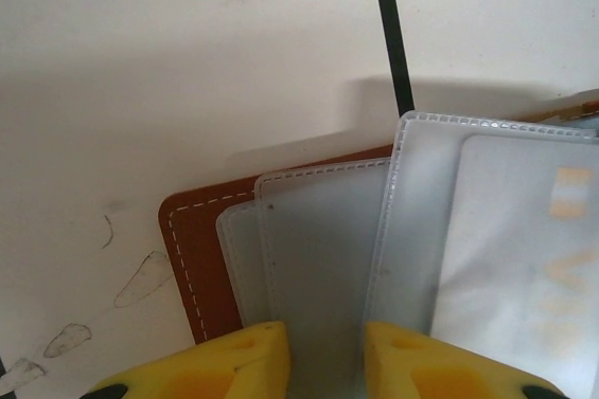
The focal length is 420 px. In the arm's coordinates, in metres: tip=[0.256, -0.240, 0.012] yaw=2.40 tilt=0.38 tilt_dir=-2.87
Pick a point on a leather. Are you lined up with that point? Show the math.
Leather: at (192, 251)
Going straight down, the gripper lands at: (320, 337)
Gap right in the picture: about -0.027 m
Gap up in the picture: about 0.021 m
Picture right, in the arm's axes = (cos(yaw), sin(yaw)) = (cos(2.40), sin(2.40)) = (-0.737, 0.675)
Picture up, in the arm's axes = (-sin(yaw), cos(yaw)) = (-0.675, -0.737)
Move = gap right * picture right + gap up * picture up = -0.027 * (-0.737, 0.675) + 0.021 * (-0.675, -0.737) = (0.006, -0.034) m
Goal = tip + move = (0.256, -0.240) + (0.006, -0.034) = (0.262, -0.274) m
Length of the move = sqrt(0.006^2 + (-0.034)^2) = 0.035 m
Lined up (within 0.02 m)? 0.035 >= 0.02, so no
